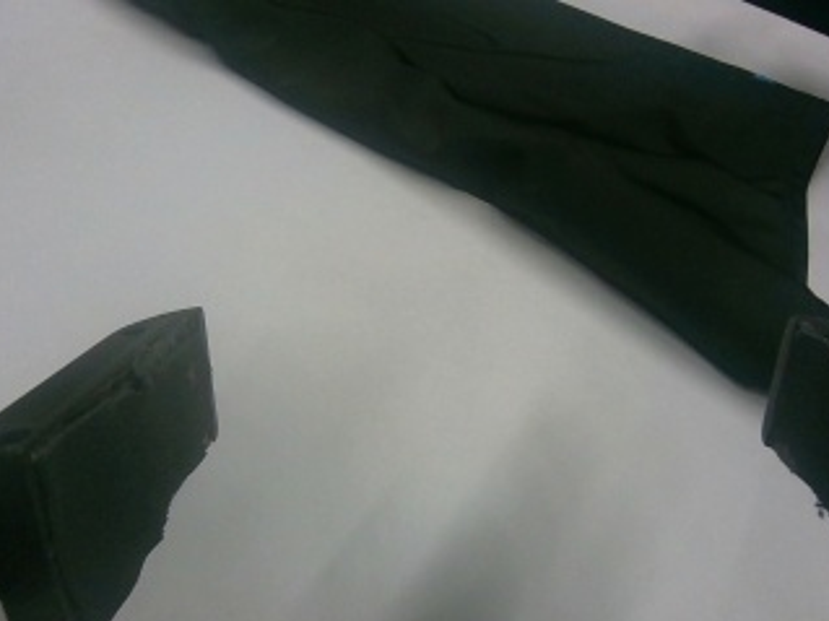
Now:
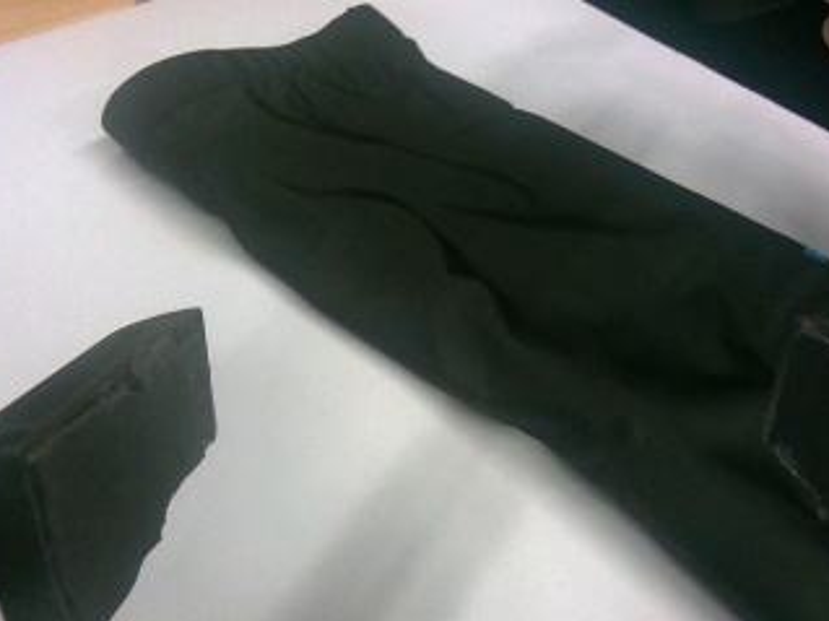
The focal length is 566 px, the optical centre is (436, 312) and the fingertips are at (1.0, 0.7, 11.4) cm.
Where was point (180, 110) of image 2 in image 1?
out of view
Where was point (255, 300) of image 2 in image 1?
[240, 106]
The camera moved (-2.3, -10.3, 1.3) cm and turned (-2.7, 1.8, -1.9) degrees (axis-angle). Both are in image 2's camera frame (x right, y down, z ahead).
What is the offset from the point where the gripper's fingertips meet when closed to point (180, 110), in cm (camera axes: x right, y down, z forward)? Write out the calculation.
In image 1: out of view, so can't triangulate
Depth by eye ≈ 24.7 cm
Right of the camera ≈ -11.3 cm
Down from the camera ≈ -8.9 cm
From the fingertips = (right, down, depth) − fingertips = (-11.3, -8.9, 24.7) − (1.0, 0.7, 11.4) = (-12.3, -9.6, 13.3) cm
Between the fingers? no
